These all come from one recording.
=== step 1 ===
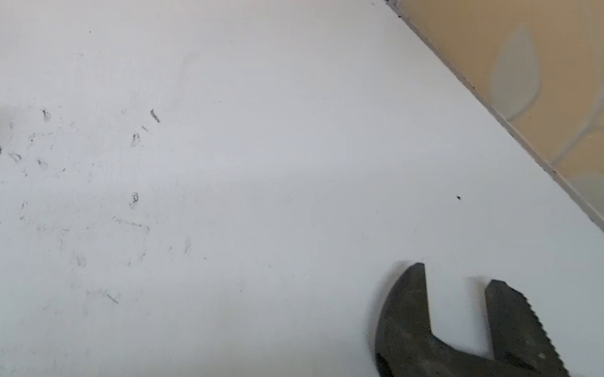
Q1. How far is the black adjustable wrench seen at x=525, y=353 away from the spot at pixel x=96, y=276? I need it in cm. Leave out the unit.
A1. 17.9

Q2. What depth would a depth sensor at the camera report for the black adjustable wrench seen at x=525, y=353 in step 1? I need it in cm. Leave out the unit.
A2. 22.9

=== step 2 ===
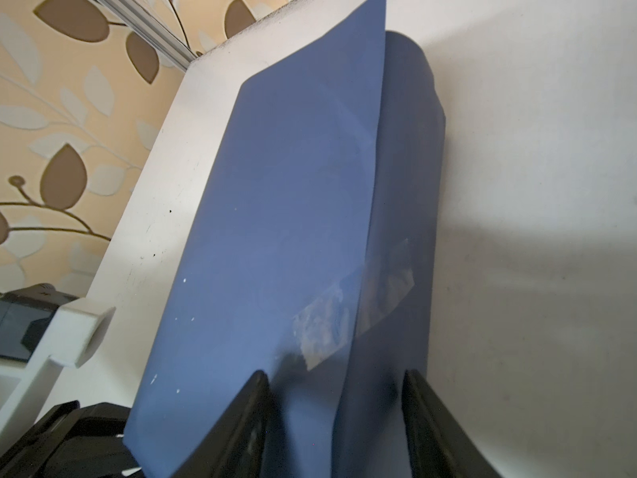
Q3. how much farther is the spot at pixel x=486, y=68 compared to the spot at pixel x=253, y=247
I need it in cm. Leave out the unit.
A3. 3.1

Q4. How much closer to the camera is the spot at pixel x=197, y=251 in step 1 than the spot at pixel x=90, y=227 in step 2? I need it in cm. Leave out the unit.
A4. 31.2

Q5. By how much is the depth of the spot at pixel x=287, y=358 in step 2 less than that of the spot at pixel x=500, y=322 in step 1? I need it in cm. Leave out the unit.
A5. 14.3

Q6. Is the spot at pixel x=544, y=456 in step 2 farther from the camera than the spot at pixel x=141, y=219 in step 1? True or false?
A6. False

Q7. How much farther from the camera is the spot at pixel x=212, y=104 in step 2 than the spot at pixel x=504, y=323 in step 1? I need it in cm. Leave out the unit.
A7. 19.2

